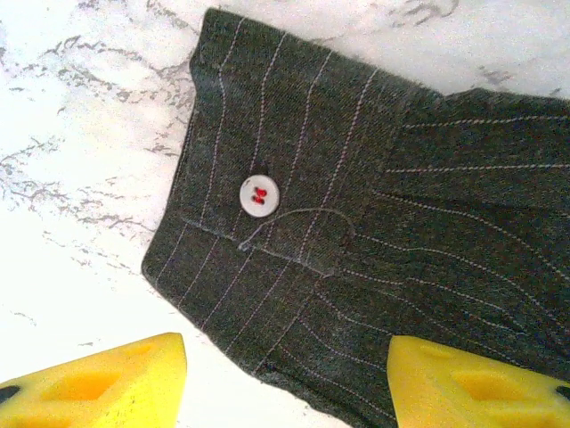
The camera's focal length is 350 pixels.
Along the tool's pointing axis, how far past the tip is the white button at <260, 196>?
Roughly 2.2 centimeters.
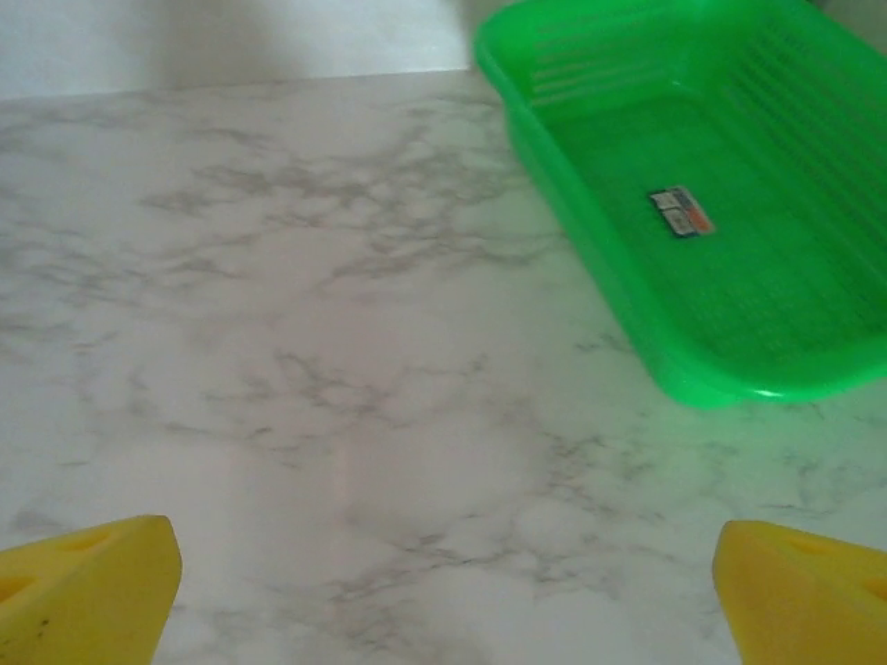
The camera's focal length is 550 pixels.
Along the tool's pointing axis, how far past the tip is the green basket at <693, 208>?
Roughly 37.3 centimeters.
